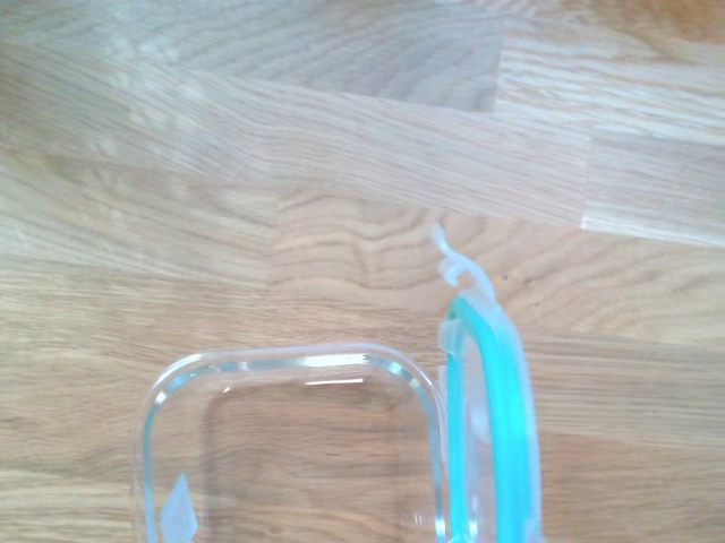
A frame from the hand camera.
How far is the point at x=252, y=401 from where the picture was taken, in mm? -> Approximately 330 millimetres
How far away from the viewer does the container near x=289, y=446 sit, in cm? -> Approximately 33.0 centimetres
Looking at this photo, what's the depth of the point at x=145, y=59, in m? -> Approximately 0.335 metres
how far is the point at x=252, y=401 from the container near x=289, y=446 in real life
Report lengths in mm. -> Approximately 28 millimetres
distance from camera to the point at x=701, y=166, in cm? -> Approximately 34.4 centimetres
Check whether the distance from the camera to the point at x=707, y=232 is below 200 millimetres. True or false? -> False
